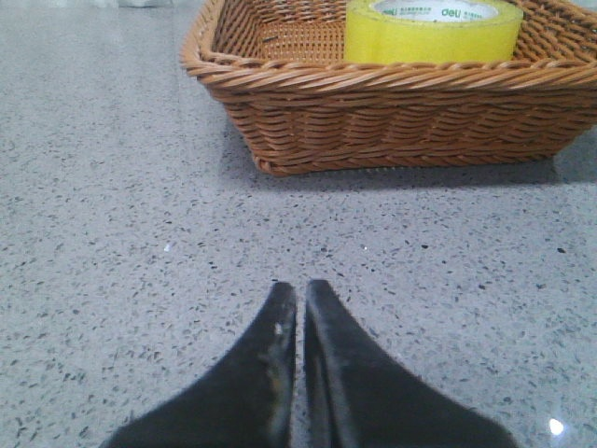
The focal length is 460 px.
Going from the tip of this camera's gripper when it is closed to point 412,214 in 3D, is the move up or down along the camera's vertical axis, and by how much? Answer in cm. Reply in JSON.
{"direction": "up", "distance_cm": 2.9}

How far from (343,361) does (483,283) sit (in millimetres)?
129

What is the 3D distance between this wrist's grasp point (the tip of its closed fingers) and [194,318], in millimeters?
66

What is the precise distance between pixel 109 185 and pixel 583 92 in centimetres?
22.9

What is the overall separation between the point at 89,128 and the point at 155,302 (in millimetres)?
167

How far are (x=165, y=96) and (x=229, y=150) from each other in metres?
0.099

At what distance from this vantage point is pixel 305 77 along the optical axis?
0.618 feet

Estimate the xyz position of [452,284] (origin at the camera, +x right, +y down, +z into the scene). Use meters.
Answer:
(0.062, 0.032, 0.185)

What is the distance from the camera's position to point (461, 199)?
0.233 metres

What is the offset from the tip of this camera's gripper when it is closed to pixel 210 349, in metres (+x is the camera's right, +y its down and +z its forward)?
(-0.030, 0.017, 0.043)

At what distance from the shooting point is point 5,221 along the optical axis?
0.216 metres

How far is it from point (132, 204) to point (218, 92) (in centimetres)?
7.3

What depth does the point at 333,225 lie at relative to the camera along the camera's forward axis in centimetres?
21.6

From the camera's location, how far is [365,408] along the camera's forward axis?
0.199 feet

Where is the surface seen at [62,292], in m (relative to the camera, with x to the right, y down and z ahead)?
(-0.092, 0.034, 0.180)

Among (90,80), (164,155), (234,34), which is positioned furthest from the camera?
(90,80)

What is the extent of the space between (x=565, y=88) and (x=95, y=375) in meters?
0.214

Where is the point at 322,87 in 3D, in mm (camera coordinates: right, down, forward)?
(9, -48, 188)

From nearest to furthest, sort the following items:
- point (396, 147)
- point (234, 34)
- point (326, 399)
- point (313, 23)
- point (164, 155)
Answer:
point (326, 399), point (396, 147), point (164, 155), point (234, 34), point (313, 23)

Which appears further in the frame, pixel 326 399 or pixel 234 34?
pixel 234 34

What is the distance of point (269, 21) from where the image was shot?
453mm

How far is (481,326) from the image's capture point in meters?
0.168

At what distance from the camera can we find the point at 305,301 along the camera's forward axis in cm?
10.6

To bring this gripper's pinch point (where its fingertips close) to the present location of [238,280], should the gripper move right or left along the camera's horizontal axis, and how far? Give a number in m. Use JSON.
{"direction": "left", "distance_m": 0.024}

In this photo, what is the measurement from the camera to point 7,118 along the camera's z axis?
306 mm

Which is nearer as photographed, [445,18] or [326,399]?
[326,399]

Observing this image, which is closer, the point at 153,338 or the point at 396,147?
the point at 153,338
